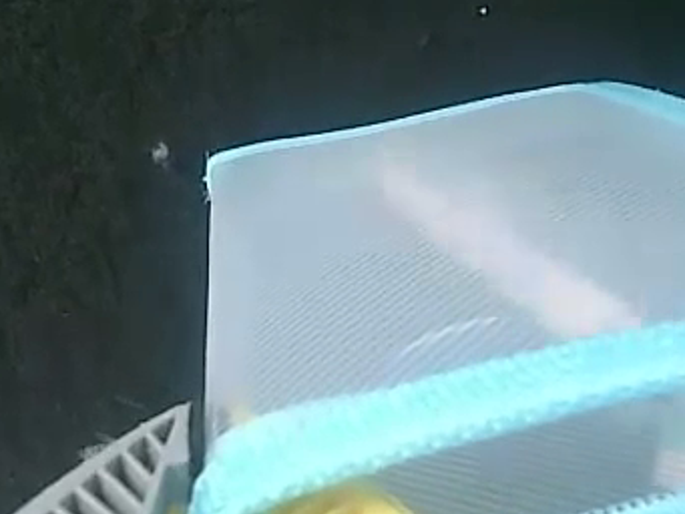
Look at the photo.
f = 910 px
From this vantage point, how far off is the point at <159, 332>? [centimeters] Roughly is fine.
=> ~24 cm.
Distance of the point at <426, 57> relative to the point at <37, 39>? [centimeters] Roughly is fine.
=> ~9 cm.
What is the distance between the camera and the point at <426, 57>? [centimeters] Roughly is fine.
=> ~23 cm.
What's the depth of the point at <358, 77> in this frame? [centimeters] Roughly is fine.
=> ~23 cm.
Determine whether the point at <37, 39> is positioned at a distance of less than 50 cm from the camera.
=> Yes.
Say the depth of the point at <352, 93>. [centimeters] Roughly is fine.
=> ~23 cm.
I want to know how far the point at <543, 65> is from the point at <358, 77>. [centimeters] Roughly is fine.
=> ~5 cm.
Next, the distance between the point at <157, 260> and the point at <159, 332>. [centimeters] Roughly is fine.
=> ~2 cm.
